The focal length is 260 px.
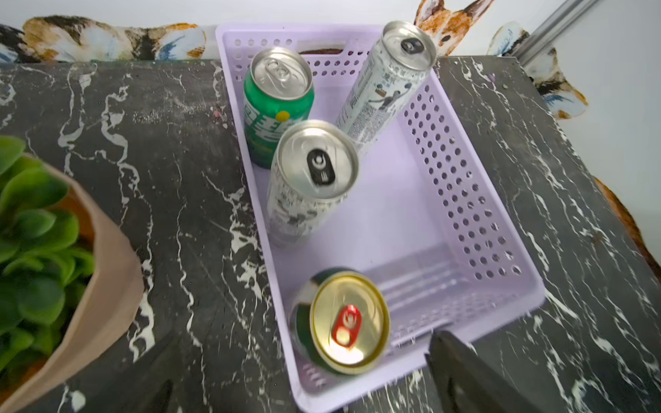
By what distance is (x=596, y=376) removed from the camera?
1.150 feet

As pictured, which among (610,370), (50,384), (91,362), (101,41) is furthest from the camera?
(610,370)

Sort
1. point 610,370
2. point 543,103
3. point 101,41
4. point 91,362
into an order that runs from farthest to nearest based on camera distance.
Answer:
point 543,103, point 610,370, point 101,41, point 91,362

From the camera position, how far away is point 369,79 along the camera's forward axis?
245mm

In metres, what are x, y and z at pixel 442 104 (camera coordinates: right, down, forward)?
(0.137, -0.118, 0.326)

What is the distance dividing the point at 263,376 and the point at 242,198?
0.169 m

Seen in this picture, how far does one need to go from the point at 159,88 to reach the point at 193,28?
89 mm

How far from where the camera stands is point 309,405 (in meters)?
0.174

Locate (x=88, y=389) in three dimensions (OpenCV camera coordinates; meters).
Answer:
(-0.197, 0.141, 0.198)

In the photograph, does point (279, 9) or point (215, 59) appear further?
point (215, 59)

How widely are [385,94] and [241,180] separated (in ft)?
0.588

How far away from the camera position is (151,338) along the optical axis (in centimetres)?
22.1

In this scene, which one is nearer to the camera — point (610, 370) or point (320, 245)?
point (320, 245)

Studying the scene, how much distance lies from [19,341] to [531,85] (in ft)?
2.480

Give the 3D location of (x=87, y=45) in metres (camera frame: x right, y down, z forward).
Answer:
(-0.301, -0.187, 0.290)

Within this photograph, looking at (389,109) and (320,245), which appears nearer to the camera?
(389,109)

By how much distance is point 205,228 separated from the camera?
265mm

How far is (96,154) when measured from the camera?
0.253 m

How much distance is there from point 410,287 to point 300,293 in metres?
0.177

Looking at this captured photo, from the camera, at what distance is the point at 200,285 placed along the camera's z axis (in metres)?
0.247

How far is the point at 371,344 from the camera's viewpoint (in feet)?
0.548

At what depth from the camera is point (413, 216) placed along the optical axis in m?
0.347

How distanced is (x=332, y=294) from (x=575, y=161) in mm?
555
